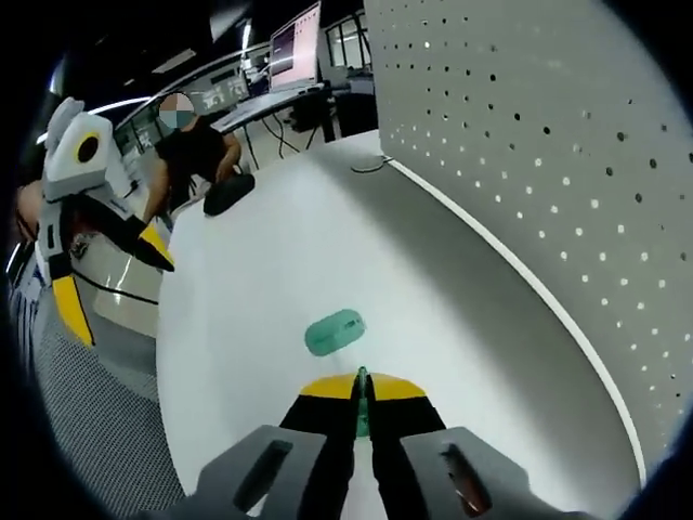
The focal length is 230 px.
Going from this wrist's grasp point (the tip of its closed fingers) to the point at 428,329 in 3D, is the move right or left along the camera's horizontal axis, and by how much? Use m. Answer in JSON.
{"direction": "right", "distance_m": 0.039}

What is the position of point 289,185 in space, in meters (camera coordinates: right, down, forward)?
(-0.108, -0.123, 0.324)

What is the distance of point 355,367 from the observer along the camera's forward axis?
0.15 metres

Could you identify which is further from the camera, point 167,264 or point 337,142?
point 337,142

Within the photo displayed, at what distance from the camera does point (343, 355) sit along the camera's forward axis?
0.16 metres

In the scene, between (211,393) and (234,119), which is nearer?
(211,393)

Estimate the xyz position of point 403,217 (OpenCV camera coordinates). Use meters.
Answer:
(0.047, -0.054, 0.243)

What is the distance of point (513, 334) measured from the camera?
0.15 meters

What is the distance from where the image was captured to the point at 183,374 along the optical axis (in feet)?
0.50

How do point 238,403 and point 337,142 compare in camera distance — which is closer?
point 238,403

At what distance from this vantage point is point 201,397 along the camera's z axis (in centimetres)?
13.9

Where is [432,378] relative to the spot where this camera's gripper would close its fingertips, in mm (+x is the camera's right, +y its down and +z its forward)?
(38, 22, 11)

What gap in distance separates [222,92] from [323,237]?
17.486ft

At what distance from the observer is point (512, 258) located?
0.19 m

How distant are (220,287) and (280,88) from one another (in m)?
0.65

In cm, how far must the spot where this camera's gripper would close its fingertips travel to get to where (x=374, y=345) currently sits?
3.3

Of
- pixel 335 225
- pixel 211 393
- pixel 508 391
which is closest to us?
pixel 508 391

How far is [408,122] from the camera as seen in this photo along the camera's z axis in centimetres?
23.3

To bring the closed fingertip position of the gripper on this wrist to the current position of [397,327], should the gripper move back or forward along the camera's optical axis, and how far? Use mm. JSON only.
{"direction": "forward", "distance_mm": 39}

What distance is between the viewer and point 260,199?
12.27 inches

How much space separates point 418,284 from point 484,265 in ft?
0.22

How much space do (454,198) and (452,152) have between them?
0.174 feet

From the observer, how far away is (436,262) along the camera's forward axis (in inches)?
7.84

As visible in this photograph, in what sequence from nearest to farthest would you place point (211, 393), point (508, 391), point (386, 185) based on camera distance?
point (508, 391), point (211, 393), point (386, 185)

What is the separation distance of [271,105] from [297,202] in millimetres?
293

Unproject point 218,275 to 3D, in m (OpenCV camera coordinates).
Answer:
(-0.162, 0.011, 0.225)

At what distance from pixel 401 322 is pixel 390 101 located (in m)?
0.27
